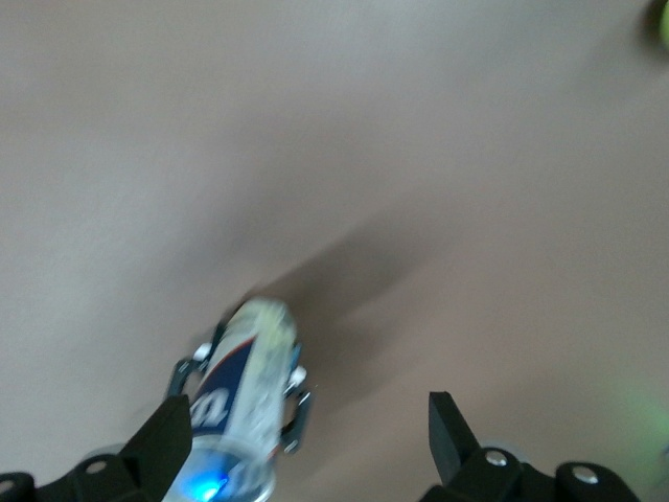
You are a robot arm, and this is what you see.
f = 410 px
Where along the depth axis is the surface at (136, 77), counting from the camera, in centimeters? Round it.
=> Roughly 36 centimeters from the viewpoint.
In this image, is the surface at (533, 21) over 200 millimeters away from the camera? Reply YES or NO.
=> YES
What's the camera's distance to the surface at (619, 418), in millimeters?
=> Roughly 543 millimeters from the viewpoint.
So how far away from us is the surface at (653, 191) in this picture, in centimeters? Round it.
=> Roughly 41 centimeters.
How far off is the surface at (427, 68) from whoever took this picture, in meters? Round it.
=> It's 0.36 meters away.
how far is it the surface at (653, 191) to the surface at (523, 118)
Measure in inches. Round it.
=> Around 7 inches, point to point.
